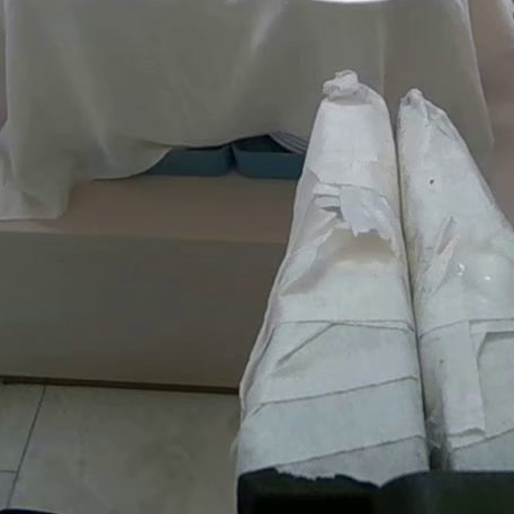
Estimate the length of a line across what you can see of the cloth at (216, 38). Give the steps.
Real span ≈ 51.4 cm
Edge pixels: (4, 62), (512, 5)
Span in the image = √((512 − 4)² + (62 − 5)²) = 511 px
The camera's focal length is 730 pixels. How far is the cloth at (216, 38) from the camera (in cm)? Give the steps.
Distance from the camera = focal length × real span / span in the image = 730 × 51.4 / 511 = 73.4 cm
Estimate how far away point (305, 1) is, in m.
0.648
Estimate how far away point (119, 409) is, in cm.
107.4
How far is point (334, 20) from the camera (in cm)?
65.4
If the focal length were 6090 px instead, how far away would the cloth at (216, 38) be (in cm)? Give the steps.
Distance from the camera = focal length × real span / span in the image = 6090 × 51.4 / 511 = 612.6 cm
